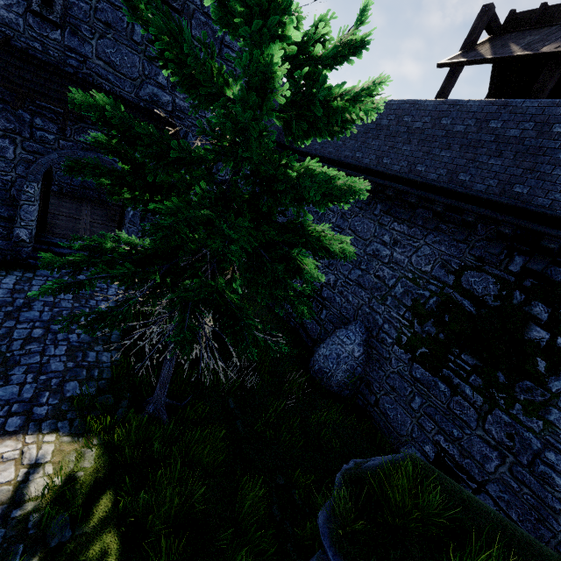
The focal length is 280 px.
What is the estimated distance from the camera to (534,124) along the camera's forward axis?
7.12 m

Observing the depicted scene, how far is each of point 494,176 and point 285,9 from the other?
752 centimetres

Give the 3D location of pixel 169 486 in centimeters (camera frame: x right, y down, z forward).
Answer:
(-197, 367, 498)

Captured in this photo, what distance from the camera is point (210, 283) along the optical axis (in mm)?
4227

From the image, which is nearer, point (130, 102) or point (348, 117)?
point (348, 117)

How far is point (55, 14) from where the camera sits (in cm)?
778

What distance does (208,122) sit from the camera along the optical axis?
3697mm

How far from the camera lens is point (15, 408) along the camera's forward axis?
545cm

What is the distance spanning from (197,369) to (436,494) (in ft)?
21.1

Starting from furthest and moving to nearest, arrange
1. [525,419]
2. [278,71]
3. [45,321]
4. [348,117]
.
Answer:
1. [45,321]
2. [525,419]
3. [348,117]
4. [278,71]

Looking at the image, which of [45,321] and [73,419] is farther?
[45,321]

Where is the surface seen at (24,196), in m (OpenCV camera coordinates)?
(-8.42, -2.76, 9.24)

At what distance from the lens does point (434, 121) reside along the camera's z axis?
30.2 ft

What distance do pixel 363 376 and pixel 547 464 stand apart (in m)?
5.17

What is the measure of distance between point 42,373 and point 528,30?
17.2 meters

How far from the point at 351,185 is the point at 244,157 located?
1.35 m

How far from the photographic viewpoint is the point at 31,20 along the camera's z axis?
7707 millimetres

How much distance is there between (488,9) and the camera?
9.16 m

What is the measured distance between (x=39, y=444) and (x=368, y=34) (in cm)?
857

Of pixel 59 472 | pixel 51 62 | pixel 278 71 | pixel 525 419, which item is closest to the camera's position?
pixel 278 71

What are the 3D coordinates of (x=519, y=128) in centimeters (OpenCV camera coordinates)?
(627, -399, 736)

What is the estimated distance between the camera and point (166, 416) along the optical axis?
642 cm

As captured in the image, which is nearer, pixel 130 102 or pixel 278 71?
pixel 278 71
